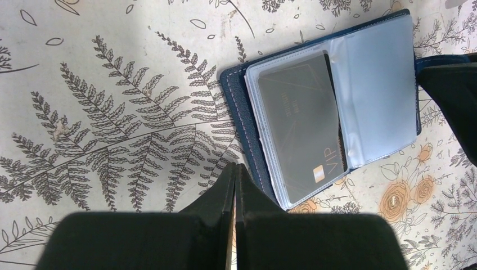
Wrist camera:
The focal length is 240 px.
If the gripper is at the image centre, which way, right or left, must it move in the image to reach the wallet?
right
If a hook dragged the wallet horizontally until it reached the nearer side edge of the picture, would it move right or left?
right
